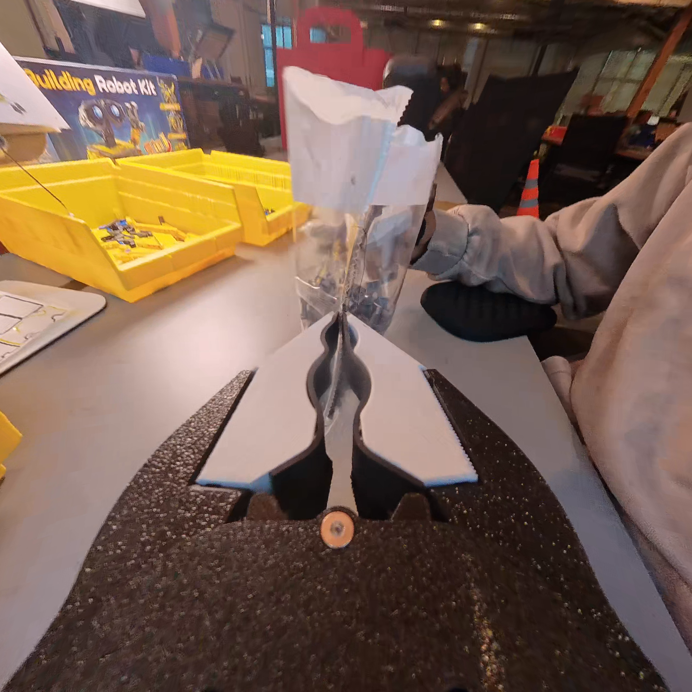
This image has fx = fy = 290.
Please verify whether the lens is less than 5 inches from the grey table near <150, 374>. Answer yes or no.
No.

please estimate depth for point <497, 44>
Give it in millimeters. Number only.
4840

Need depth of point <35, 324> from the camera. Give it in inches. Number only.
11.9

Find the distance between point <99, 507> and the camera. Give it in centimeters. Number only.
18.8

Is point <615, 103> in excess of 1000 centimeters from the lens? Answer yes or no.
No.

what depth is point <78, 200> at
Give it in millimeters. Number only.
486

